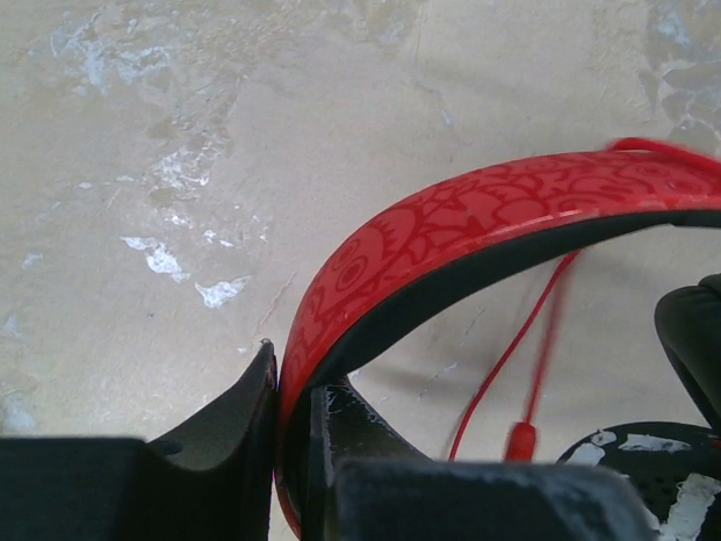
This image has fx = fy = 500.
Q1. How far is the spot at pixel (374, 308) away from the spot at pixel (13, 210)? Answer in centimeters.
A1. ~26.1cm

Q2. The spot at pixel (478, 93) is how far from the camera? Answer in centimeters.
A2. ~28.6cm

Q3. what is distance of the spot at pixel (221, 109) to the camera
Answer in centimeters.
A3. ~27.5cm

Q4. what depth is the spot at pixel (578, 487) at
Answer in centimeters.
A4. ~3.5cm

